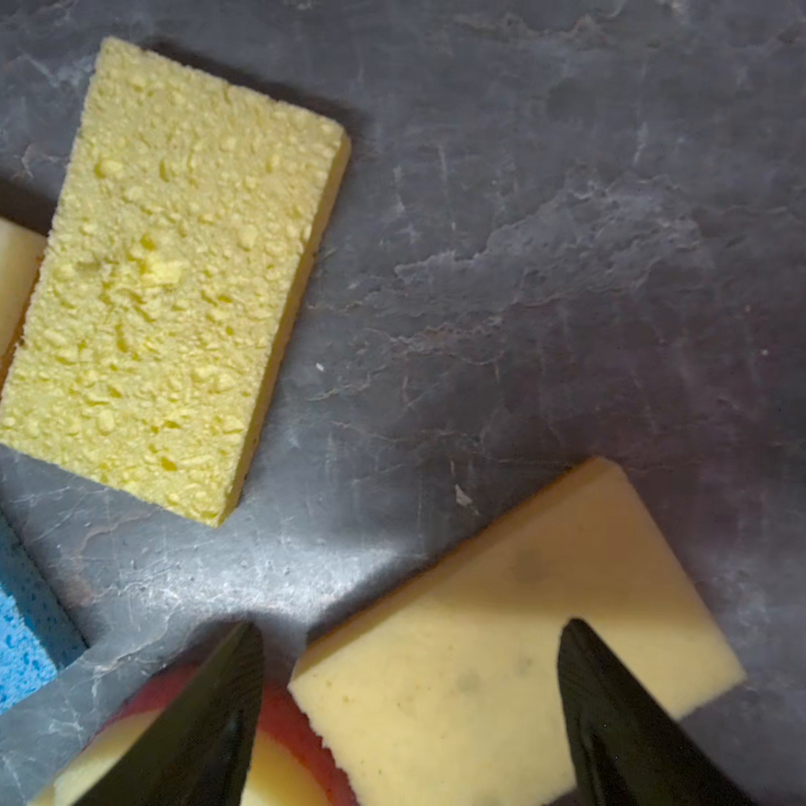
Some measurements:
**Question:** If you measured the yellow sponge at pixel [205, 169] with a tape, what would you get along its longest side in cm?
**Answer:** Around 12.0 centimeters.

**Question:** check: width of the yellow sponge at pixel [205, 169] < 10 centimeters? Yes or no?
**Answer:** Yes.

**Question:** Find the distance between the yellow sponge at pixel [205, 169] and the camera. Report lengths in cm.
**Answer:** Around 13.5 centimeters.

